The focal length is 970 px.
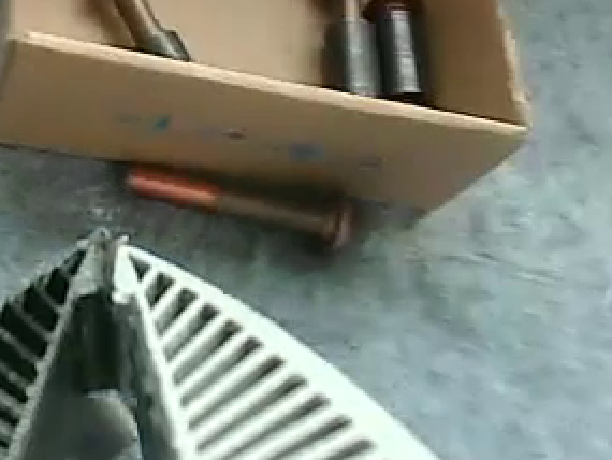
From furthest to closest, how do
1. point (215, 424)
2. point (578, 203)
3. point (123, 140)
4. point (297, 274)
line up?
1. point (578, 203)
2. point (297, 274)
3. point (123, 140)
4. point (215, 424)

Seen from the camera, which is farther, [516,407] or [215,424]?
[516,407]

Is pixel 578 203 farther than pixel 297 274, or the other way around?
pixel 578 203

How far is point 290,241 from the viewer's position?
30.8 centimetres

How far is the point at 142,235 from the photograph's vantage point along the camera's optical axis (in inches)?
11.28

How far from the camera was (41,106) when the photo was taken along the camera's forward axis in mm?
259

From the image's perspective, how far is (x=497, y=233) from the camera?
0.344 m

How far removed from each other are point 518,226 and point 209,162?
117 millimetres

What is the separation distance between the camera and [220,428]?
95mm

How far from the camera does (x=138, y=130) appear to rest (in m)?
0.274

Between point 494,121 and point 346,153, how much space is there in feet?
0.169

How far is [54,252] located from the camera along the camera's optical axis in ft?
0.890

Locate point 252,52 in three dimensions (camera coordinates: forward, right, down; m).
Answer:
(0.331, -0.018, -0.061)

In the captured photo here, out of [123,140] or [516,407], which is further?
[516,407]

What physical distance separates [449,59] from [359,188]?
6.1 cm

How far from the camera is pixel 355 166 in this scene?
0.989ft

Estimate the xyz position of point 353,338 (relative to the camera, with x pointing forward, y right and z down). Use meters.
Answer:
(0.303, 0.014, 0.032)

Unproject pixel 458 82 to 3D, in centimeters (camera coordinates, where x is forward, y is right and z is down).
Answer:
(33.3, 5.1, -5.0)

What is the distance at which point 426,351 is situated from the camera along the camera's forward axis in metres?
0.312

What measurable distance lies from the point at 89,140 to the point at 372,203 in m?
0.100

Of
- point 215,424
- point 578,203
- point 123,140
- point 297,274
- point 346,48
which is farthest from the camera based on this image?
point 578,203

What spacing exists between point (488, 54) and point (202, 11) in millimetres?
95

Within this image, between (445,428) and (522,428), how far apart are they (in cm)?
2.7
